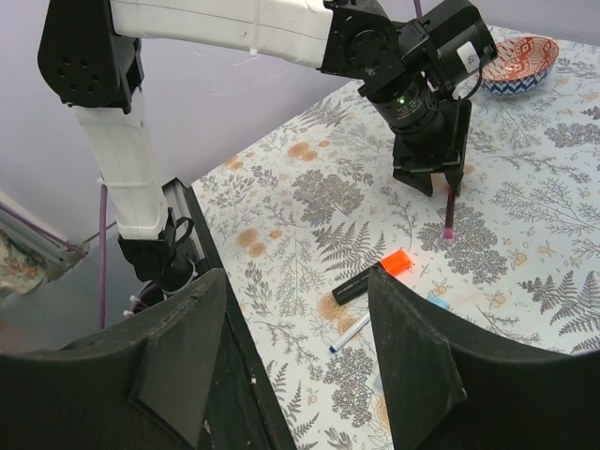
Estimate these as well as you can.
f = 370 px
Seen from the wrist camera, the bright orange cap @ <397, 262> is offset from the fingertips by 0.12 metres right.
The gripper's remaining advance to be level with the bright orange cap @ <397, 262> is 0.18 metres.
